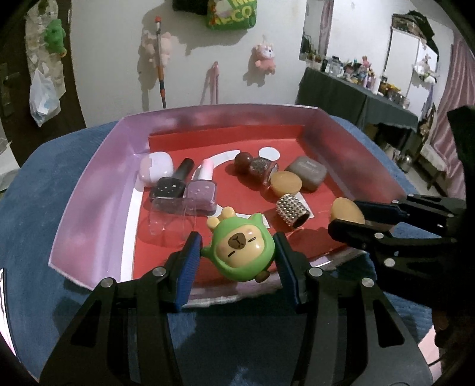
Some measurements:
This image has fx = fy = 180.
Which way must the dark bottle located at x=171, y=186 move to reach the studded silver cap located at x=292, y=212, left or right?
Right.
Tell me whether the dark bottle located at x=171, y=186 has to head closer to the camera or farther from the camera to reach the green capybara toy.
Closer.
I need to know whether the studded silver cap located at x=292, y=212 is too wide for fingers that open to 4 cm. Is it?
No.
Is the white case located at x=156, y=168 to the left or right of the grey case located at x=307, y=174 in the image?
Left.
Where the pink tray located at x=89, y=214 is the reference, is the studded silver cap located at x=292, y=212 right or left of it in the photo?
Right.
